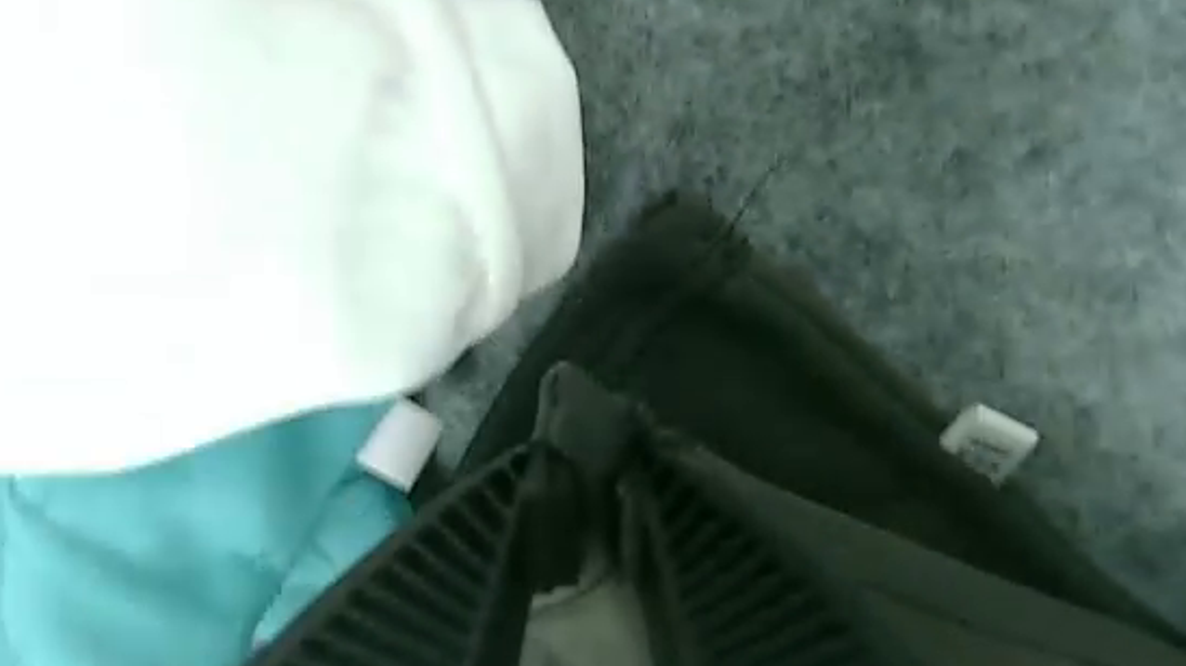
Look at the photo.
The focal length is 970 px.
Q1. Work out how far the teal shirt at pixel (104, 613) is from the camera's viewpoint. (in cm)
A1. 14.1 cm.

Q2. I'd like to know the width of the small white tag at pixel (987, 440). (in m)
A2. 0.017 m.

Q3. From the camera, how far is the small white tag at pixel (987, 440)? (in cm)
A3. 19.9 cm.

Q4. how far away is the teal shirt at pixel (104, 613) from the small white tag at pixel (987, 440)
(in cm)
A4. 15.9 cm.

